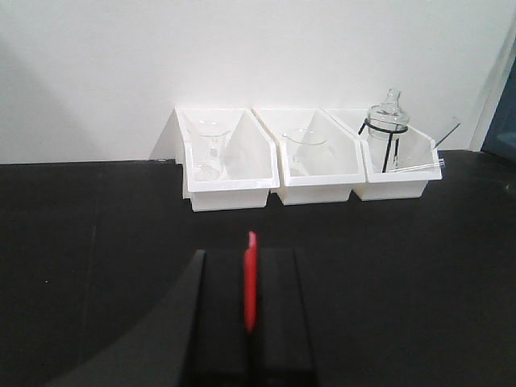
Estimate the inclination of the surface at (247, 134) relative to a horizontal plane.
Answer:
about 79 deg
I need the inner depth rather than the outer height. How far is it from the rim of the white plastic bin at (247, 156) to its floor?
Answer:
about 106 millimetres
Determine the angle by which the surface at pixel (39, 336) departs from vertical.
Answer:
about 90 deg
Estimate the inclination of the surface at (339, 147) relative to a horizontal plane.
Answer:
about 76 deg
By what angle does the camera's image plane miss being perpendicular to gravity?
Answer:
about 59 deg
